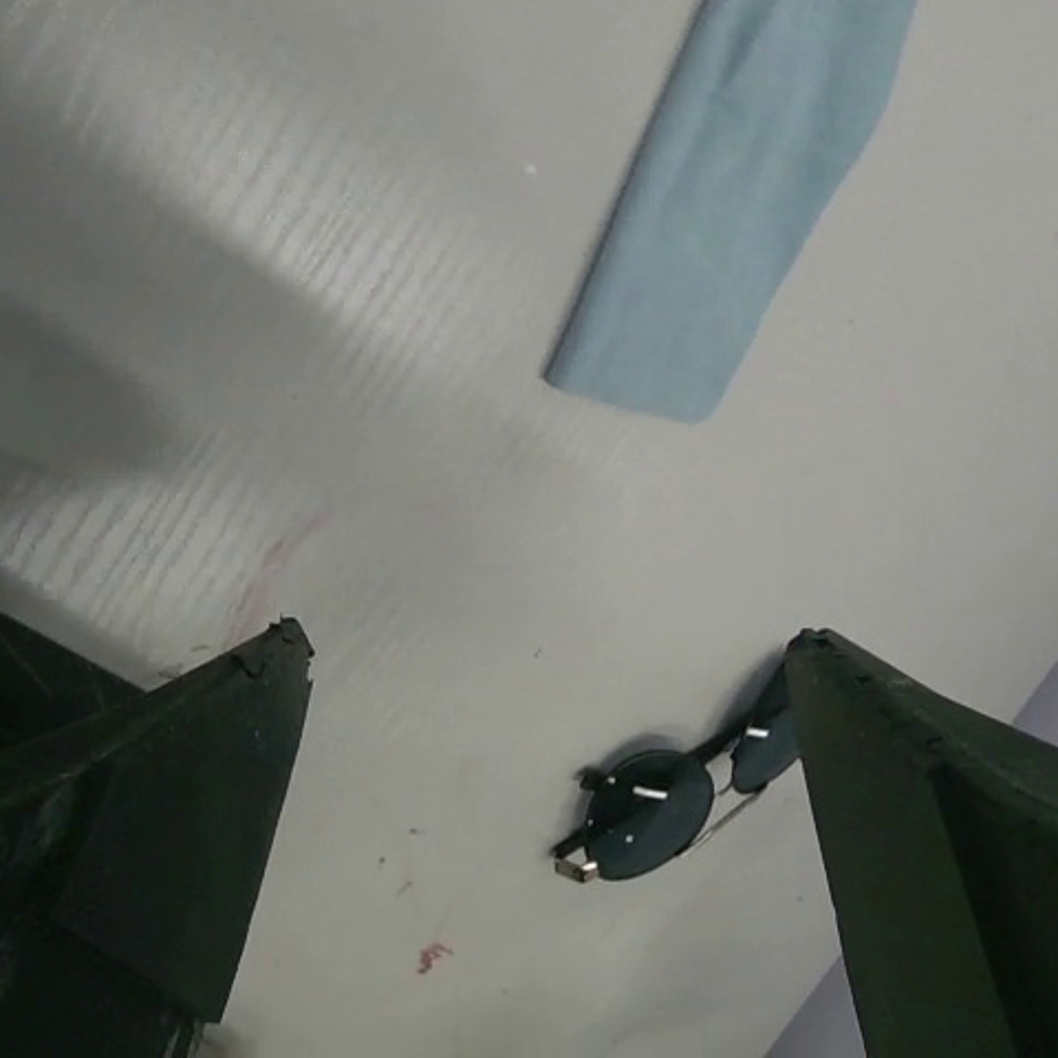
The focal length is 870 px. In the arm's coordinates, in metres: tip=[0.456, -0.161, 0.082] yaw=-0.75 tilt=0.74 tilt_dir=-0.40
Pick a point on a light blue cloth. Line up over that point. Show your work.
Light blue cloth: pixel (774, 98)
Where the gripper would land: (364, 489)
Offset right in the image ≈ 0.117 m
Offset up in the image ≈ 0.065 m
Image right, in the arm's axes = (cos(yaw), sin(yaw)) = (cos(-0.75), sin(-0.75)) = (0.732, -0.682)
Image up, in the arm's axes = (-sin(yaw), cos(yaw)) = (0.682, 0.732)
Move = offset right · image right + offset up · image up = 0.117 · (0.732, -0.682) + 0.065 · (0.682, 0.732) = (0.130, -0.032) m
Goal = tip + move = (0.456, -0.161) + (0.130, -0.032) = (0.586, -0.193) m
Length of the move = √(0.130² + (-0.032)²) = 0.134 m
Lined up to begin with (within 0.02 m)? 0.134 ≥ 0.02, so no
